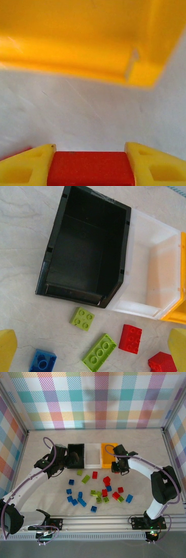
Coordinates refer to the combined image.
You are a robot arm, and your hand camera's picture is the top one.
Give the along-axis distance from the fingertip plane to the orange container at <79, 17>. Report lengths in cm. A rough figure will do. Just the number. 7
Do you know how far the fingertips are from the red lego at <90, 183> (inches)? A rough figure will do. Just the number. 1
